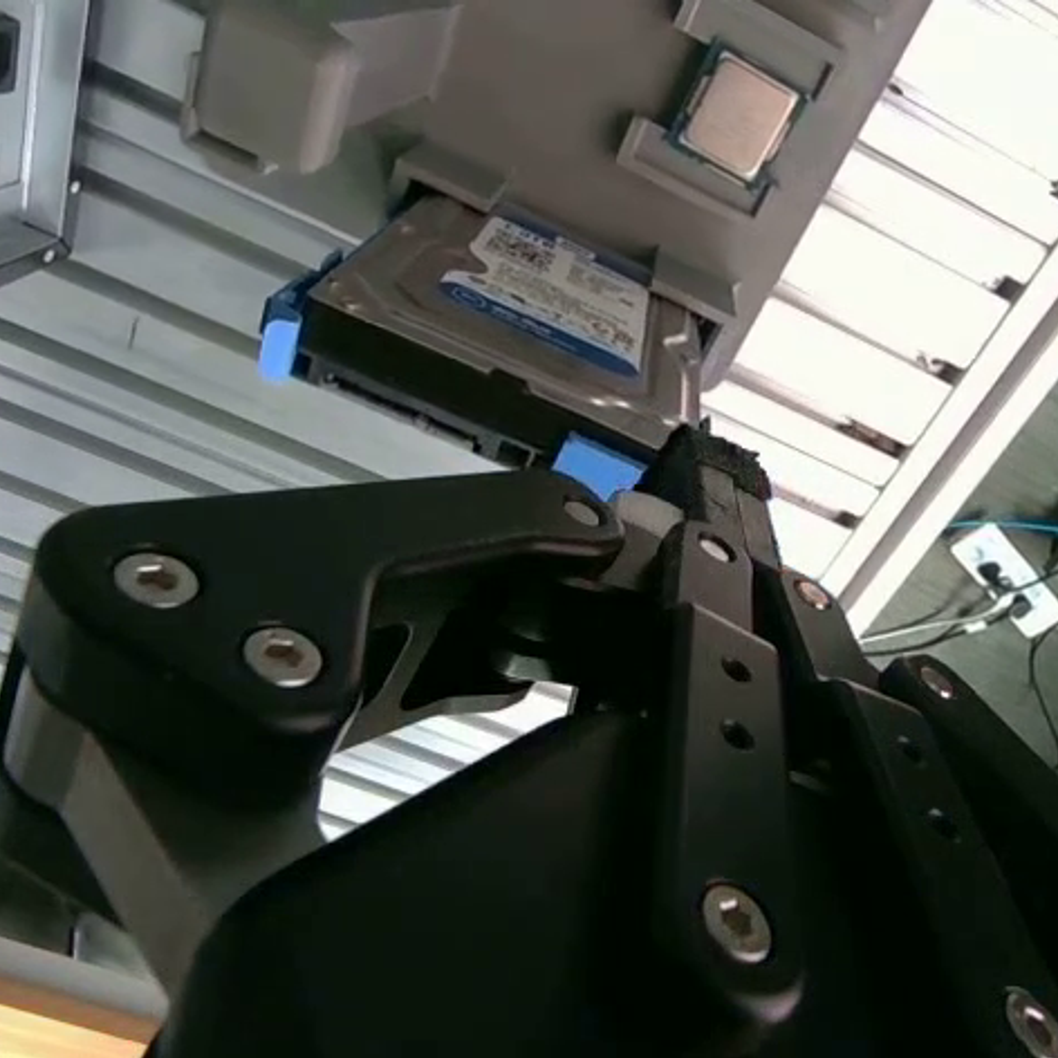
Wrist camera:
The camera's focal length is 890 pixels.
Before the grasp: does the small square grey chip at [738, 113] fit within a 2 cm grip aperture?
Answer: no
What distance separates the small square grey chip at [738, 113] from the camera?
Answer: I'd say 30.3 cm.
